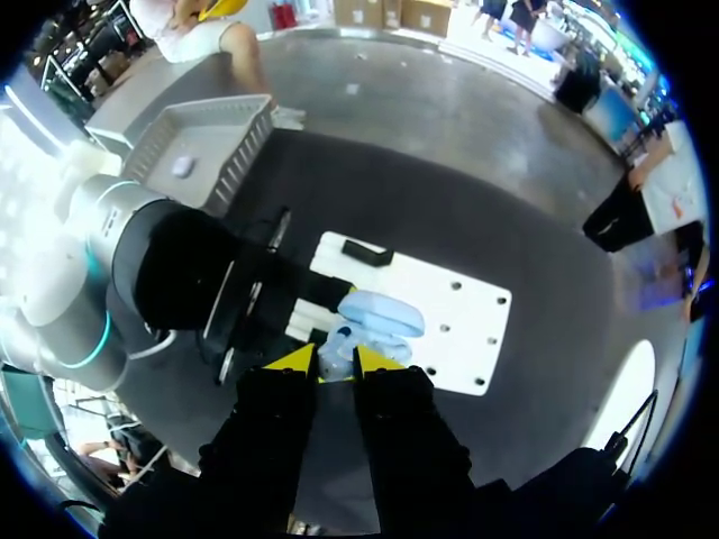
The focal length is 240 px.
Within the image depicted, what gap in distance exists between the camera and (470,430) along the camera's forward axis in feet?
0.809

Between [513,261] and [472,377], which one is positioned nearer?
[472,377]

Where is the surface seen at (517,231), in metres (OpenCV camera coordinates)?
(0.287, -0.050, 0.319)

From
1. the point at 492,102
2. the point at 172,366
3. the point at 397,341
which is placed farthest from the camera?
the point at 492,102

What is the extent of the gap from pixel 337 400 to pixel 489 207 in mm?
373

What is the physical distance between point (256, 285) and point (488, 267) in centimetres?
31.5

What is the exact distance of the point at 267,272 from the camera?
0.496 ft

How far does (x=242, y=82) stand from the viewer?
0.684 meters

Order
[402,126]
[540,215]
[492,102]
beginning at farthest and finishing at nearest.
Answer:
[492,102]
[402,126]
[540,215]

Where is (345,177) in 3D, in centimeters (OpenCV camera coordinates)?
(0.1, -13.2, 35.9)

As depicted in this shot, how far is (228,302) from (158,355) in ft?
1.082

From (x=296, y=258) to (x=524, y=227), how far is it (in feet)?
1.242

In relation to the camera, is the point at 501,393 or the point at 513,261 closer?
the point at 501,393

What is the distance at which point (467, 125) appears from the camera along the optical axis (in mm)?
677

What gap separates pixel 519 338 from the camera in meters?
0.276

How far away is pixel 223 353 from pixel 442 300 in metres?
0.267

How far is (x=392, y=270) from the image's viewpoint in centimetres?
31.2

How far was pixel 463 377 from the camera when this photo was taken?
10.49 inches

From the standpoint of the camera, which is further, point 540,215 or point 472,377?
point 540,215

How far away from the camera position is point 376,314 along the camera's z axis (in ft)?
0.394

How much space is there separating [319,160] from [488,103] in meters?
0.931

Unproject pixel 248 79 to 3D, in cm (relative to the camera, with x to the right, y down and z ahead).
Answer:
(-38.0, -72.4, 67.7)

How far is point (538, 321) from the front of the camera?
0.278 meters
